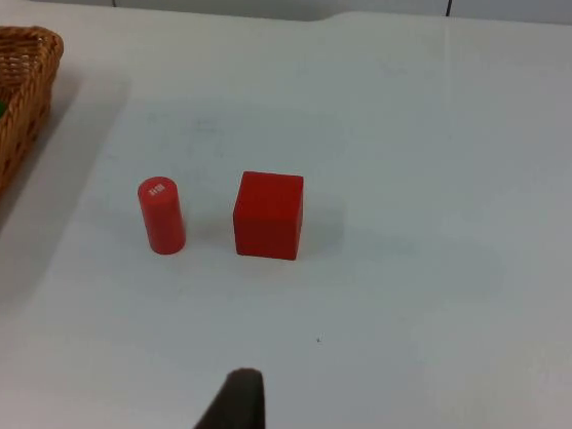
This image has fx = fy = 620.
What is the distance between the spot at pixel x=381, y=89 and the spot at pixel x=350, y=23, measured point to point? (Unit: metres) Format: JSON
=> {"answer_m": 0.130}
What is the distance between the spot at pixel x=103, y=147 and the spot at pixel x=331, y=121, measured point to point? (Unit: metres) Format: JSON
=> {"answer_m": 0.216}
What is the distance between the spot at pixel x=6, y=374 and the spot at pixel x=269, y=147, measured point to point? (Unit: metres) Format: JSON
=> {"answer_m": 0.292}
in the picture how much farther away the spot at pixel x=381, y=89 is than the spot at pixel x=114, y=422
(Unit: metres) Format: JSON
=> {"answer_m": 0.246}
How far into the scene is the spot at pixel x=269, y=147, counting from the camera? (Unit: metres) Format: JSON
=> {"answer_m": 0.586}
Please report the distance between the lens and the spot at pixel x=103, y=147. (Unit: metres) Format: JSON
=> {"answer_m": 0.587}
